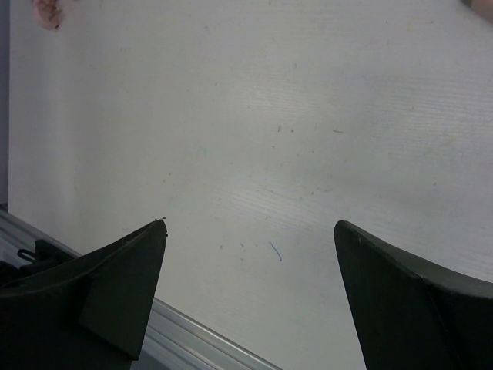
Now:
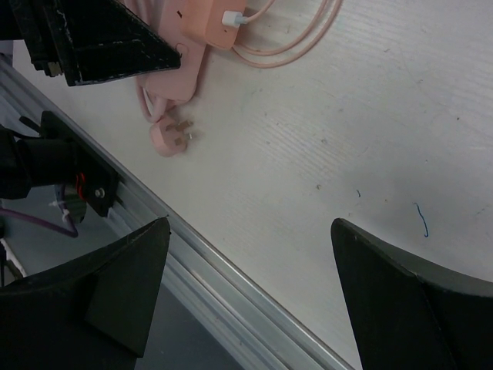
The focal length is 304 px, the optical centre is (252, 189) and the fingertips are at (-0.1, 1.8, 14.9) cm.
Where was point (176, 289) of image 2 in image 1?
[155, 352]
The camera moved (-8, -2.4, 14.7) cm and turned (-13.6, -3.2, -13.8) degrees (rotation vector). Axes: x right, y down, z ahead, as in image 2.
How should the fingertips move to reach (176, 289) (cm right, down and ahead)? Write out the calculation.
Same point in image 1: (155, 352)
Lens distortion: small
With the camera's turn undone = (155, 352) rotated by (13.6, 3.2, 13.8) degrees = (156, 245)
Shift in y = 245 − 289 = -44 px
Pixels from centre = 245 − 189 = 56 px
Depth = (focal length × move down − pixels from centre × move ahead) ÷ shift = (304 × (-2.4) − 56 × 14.7) ÷ (-44) = (-729.6 − 823.2) ÷ (-44) = -1552.8 ÷ (-44) = 35.3 cm
Right of the camera = (x − centre x) × depth ÷ focal length = (176 − 252) × 35.3 ÷ 304 = -8.8 cm
Down from the camera = (y − centre y) × depth ÷ focal length = (289 − 189) × 35.3 ÷ 304 = 11.6 cm
From the fingertips = (right, down, depth) − fingertips = (-8.8, 11.6, 35.3) − (-0.1, 1.8, 14.9) = (-8.7, 9.8, 20.4) cm
Between the fingers? no
